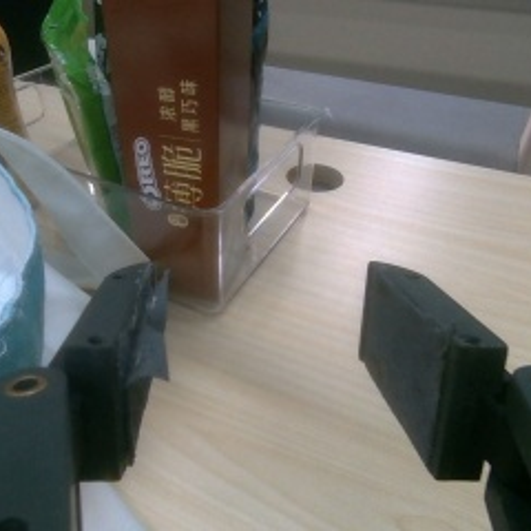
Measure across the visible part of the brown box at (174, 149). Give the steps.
Physical size ≈ 6.5 cm
Edge pixels: (122, 149), (246, 149)
Apparent size = 246 − 122 = 124 px
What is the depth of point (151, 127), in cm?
23.4
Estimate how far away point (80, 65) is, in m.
0.232
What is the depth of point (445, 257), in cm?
33.6
